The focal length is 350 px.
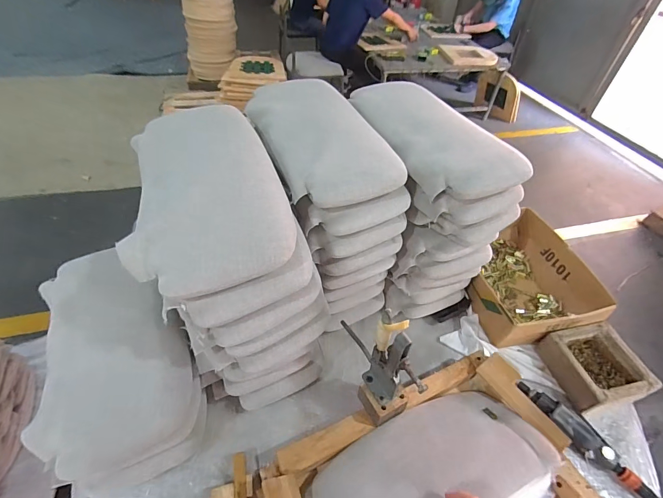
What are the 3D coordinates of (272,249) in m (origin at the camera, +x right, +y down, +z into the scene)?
(-0.079, 0.000, 0.472)

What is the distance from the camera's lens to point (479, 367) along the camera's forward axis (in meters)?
0.74

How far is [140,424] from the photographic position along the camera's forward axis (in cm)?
56.8

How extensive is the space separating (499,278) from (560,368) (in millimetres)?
293

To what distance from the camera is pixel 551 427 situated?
2.148ft

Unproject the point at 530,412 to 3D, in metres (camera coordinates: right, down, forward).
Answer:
(0.382, 0.313, 0.675)

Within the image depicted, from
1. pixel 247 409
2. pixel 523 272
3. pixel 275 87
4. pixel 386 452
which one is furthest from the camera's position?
pixel 523 272

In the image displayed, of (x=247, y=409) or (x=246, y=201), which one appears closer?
(x=246, y=201)

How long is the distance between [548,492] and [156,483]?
679mm

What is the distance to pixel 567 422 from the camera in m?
0.71

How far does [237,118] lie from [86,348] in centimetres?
49.9

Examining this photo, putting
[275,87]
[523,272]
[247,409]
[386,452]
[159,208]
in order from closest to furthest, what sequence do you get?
[159,208] → [386,452] → [247,409] → [275,87] → [523,272]

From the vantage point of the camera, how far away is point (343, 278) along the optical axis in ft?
2.39

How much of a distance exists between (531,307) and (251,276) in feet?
2.64

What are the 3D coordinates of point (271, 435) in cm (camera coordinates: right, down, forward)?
(-12.0, 36.9, 69.5)

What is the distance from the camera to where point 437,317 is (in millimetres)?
902

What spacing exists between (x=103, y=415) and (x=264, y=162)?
0.49 metres

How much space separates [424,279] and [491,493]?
41.0cm

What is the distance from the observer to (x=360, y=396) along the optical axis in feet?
2.22

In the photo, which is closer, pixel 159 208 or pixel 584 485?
pixel 159 208

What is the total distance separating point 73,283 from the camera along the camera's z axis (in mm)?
705

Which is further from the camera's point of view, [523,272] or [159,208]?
[523,272]

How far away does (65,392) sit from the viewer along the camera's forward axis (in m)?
0.58
